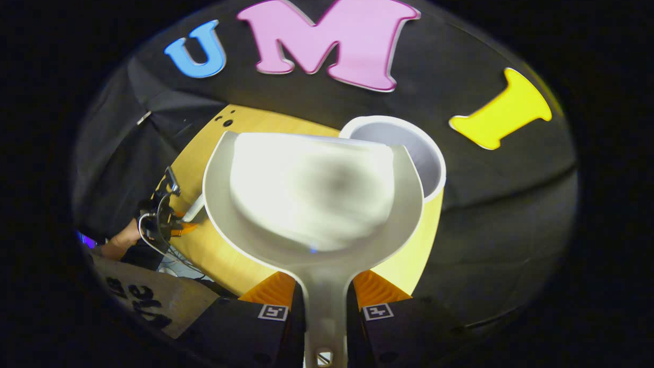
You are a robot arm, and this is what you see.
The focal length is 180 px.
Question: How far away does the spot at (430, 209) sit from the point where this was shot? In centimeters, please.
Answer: 54.4 centimeters

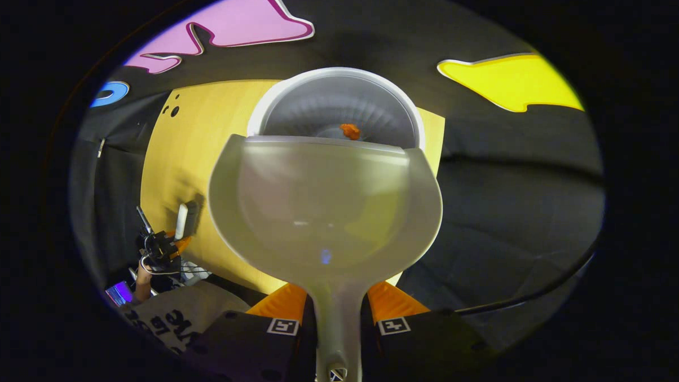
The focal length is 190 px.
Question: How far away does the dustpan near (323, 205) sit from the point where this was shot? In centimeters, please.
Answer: 17.2 centimeters

